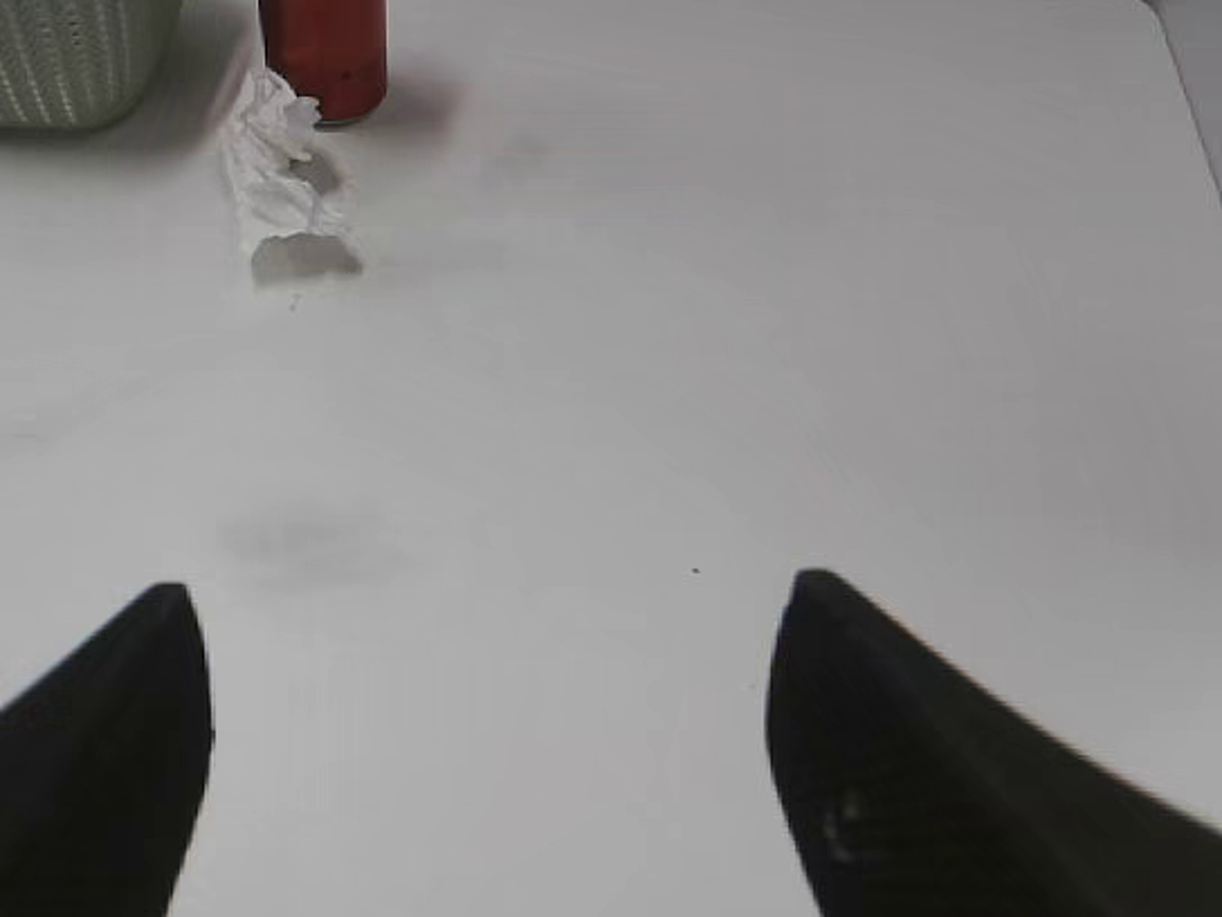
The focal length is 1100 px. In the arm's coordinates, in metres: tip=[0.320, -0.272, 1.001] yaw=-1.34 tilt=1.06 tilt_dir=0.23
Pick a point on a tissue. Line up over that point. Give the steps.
Tissue: at (270, 124)
Where the gripper would land: below the picture
Offset right in the picture ≈ -0.086 m
Offset up in the picture ≈ 0.332 m
Picture right, in the arm's axes = (cos(yaw), sin(yaw)) = (cos(-1.34), sin(-1.34)) = (0.229, -0.973)
Picture up, in the arm's axes = (-sin(yaw), cos(yaw)) = (0.973, 0.229)
Move = offset right · picture right + offset up · picture up = -0.086 · (0.229, -0.973) + 0.332 · (0.973, 0.229) = (0.303, 0.160) m
Goal = tip + move = (0.320, -0.272) + (0.303, 0.160) = (0.623, -0.112) m
Distance to move = √(0.303² + 0.160²) = 0.343 m
Already lined up (within 0.02 m)? 0.343 ≥ 0.02, so no
